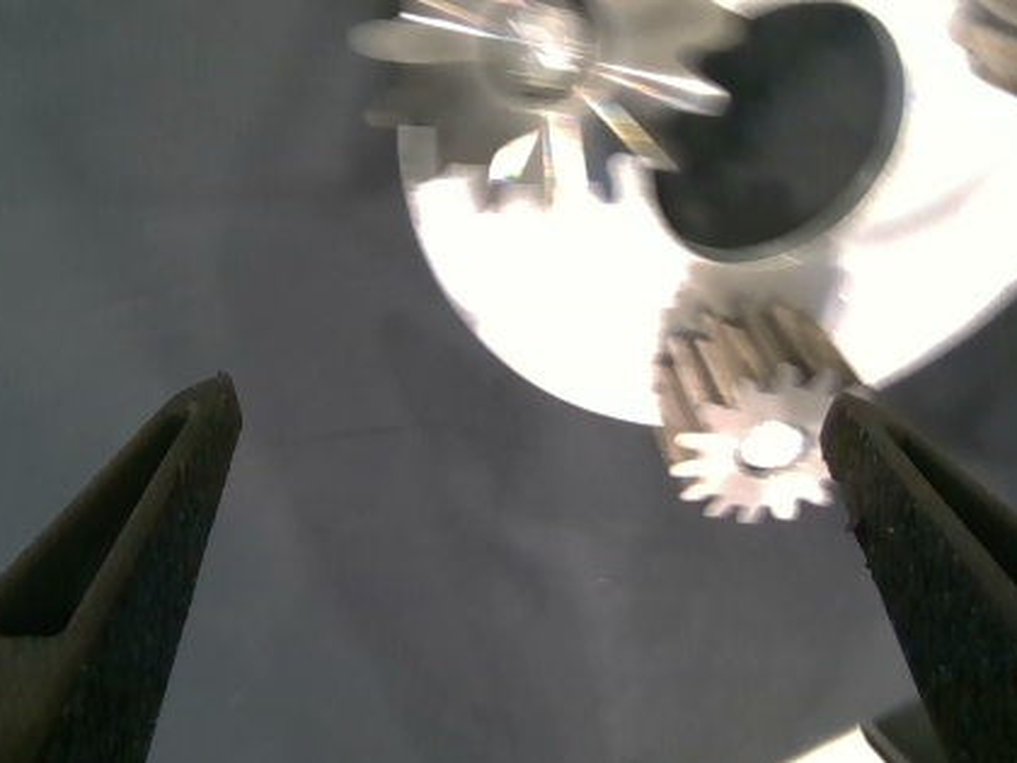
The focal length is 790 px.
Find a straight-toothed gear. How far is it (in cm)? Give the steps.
Location: (744, 408)
Edge pixels: (753, 312), (763, 515)
Size in the image = √((763 − 753)² + (515 − 312)²) = 203 px
Real size ≈ 4.3 cm
Distance from the camera = focal length × real size / size in the image = 790 × 4.3 / 203 = 16.7 cm
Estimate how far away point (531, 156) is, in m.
0.113
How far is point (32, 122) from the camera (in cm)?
14.6
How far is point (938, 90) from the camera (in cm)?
14.4
